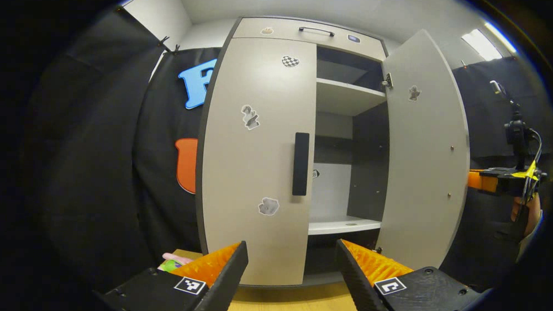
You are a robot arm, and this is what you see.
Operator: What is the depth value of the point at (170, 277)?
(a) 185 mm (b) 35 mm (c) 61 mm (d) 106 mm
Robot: (c)
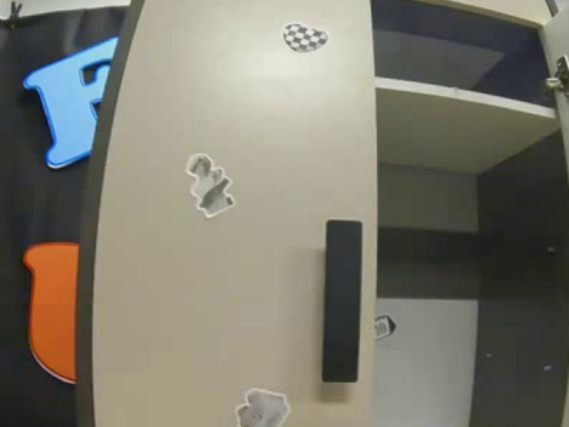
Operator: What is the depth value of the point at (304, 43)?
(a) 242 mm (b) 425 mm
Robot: (b)
